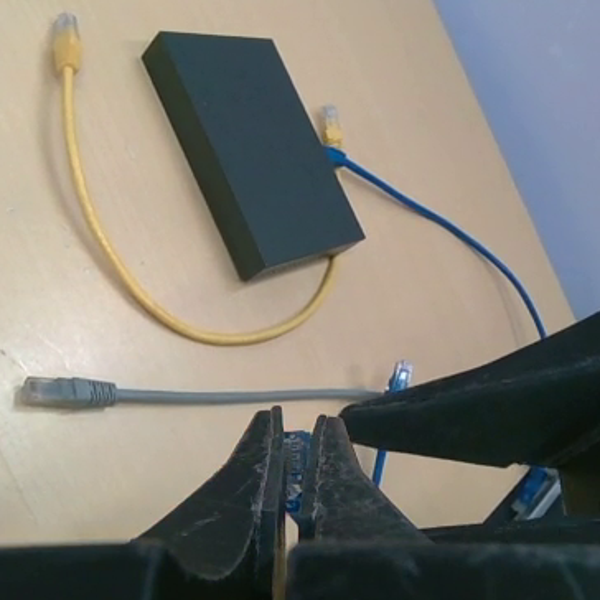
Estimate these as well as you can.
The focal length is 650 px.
Question: Laying a cloth over one half of the frame, left or right, which half leaves the yellow plug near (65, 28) covered? Return JSON.
Answer: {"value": "left"}

Question: After the wrist spins the camera 180 degrees about its viewing axis, where does the yellow plug appear, right or left? Return JSON.
Answer: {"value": "right"}

